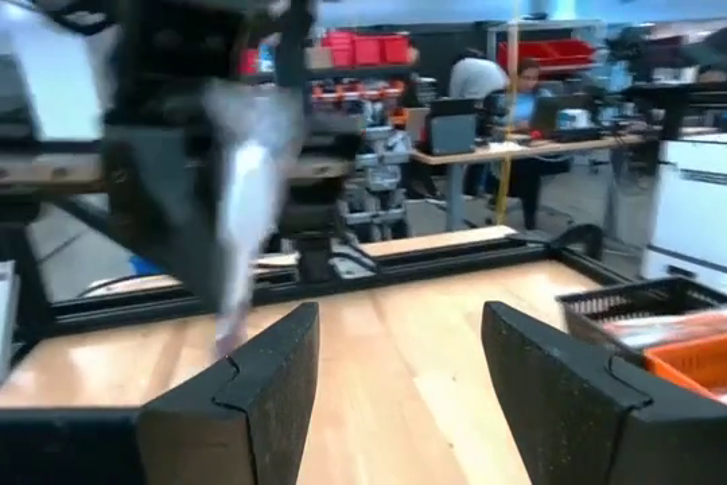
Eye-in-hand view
How far is the orange bin at (719,361) in front of your fingers, counting only the gripper's forward direction, in inches? Digits only.
7.9
Tell me the sideways offset of the orange bin at (719,361) relative to the end effector. (Unit: inches)
right: 11.2
How far is the orange bin at (719,361) displaced vertically from the end effector's aim, in the end effector frame, in inches?
down: 6.2
